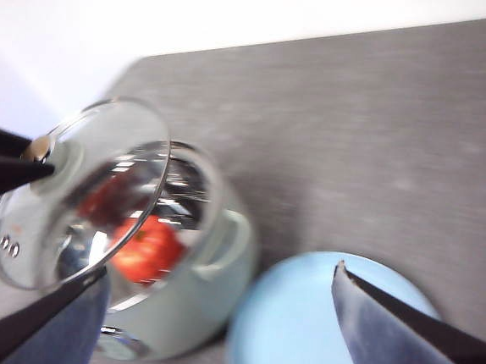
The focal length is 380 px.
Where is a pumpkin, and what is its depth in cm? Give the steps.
Pixel: (146, 249)
Edge pixels: (128, 279), (172, 227)
Size in pixels = sqrt((172 - 128)**2 + (279 - 227)**2) = 68 px
Real size ~ 7.7 cm
Depth = focal length * real size / size in pixels = 380 * 7.7 / 68 = 43.0 cm
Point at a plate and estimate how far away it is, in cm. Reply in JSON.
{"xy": [300, 338], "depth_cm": 39.9}
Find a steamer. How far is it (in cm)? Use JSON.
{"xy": [190, 293], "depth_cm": 37.0}
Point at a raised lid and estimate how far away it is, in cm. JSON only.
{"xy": [84, 191], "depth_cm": 46.1}
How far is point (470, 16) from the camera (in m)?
0.602
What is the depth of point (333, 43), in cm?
71.9
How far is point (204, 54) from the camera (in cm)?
90.9
